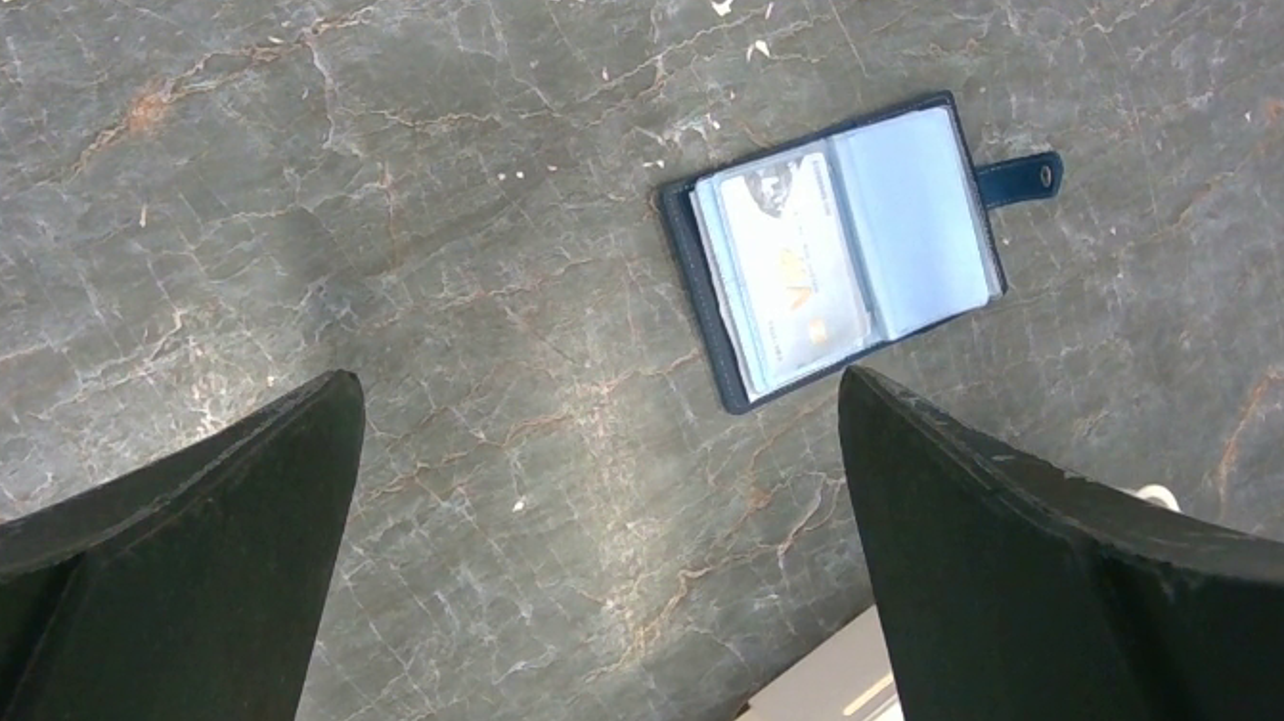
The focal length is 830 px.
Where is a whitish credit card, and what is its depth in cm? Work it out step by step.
Position in the image: (777, 199)
Opposite edges: (765, 160), (821, 367)
Size in the image = √((821 - 765)² + (367 - 160)²) = 214 px
True size ≈ 9.4 cm
Depth = focal length · true size / size in the image = 830 · 9.4 / 214 = 36.5 cm
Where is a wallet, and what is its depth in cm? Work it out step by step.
Position in the image: (829, 234)
Opposite edges: (691, 303), (1063, 173)
Size in the image = √((1063 - 691)² + (303 - 173)²) = 394 px
True size ≈ 17.8 cm
Depth = focal length · true size / size in the image = 830 · 17.8 / 394 = 37.5 cm
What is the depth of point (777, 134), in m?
0.37
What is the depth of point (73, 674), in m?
0.07
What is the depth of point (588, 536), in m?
0.34
